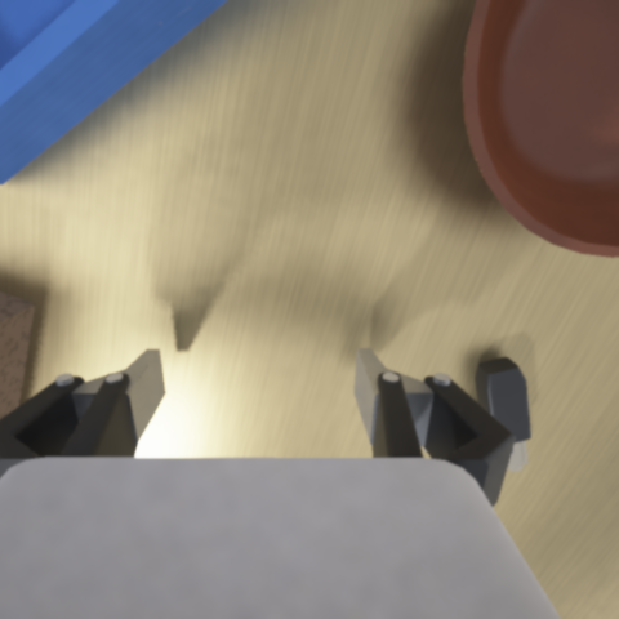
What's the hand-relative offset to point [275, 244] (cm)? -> right: 0.6 cm, up: 4.5 cm and forward: 1.2 cm
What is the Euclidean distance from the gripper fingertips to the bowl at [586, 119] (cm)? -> 13.2 cm
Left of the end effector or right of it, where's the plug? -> right
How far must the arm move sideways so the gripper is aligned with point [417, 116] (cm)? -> right: 5.1 cm
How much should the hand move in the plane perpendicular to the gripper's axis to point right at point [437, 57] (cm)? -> right: 5.5 cm and up: 10.2 cm
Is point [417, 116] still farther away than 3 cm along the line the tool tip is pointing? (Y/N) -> N
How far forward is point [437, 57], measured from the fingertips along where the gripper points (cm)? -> 1.3 cm
